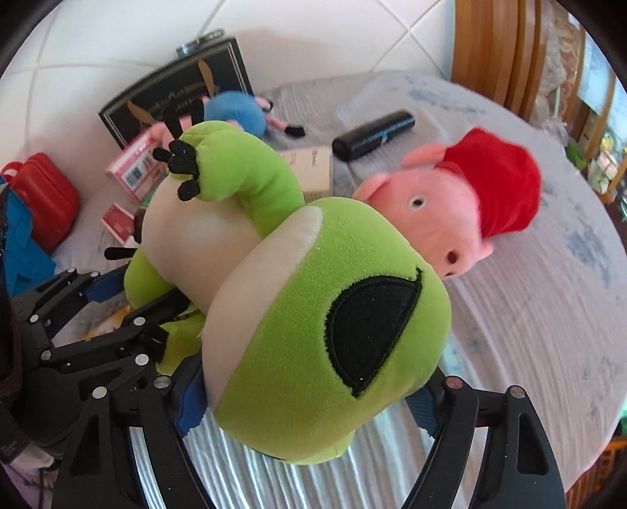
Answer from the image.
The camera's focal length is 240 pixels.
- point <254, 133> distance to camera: 0.291 m.
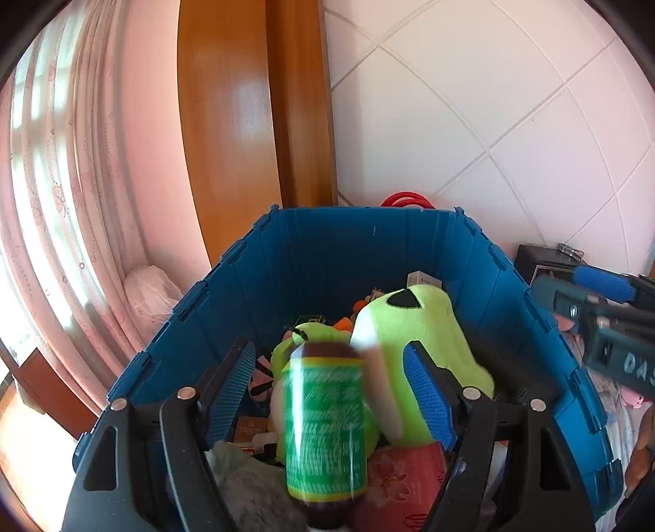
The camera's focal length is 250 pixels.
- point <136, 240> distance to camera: 0.988 m.
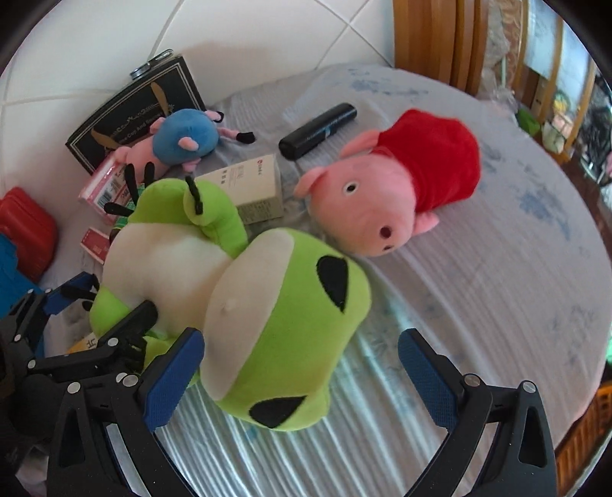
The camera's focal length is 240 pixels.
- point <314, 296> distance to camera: 0.119 m.
